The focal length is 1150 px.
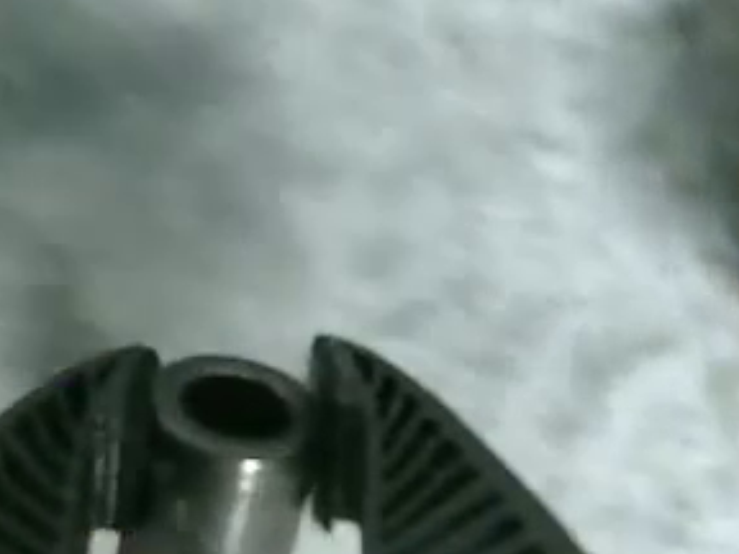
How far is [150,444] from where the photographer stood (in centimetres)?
11.6

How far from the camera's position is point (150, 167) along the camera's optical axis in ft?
0.48

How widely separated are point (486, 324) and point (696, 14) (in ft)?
0.15

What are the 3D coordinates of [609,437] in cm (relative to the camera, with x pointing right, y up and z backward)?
(3.1, -2.0, -15.6)

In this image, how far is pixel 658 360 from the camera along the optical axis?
0.15m

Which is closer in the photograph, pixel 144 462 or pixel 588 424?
pixel 144 462

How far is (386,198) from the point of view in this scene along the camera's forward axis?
5.85 inches

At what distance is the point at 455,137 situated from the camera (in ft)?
0.48

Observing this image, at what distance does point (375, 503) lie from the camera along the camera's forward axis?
0.343 feet

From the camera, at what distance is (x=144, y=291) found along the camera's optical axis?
0.15 m

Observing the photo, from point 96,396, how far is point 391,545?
33 mm

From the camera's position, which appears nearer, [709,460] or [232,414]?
[232,414]

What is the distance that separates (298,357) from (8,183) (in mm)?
44

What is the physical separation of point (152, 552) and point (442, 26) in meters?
0.07

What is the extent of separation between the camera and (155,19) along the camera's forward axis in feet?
0.47

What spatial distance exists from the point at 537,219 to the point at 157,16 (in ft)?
0.18

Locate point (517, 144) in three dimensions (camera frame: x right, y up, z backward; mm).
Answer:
(19, 17, -147)

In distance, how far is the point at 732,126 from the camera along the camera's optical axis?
0.484 feet

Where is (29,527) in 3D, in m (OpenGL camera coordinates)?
(-0.029, -0.021, -0.098)
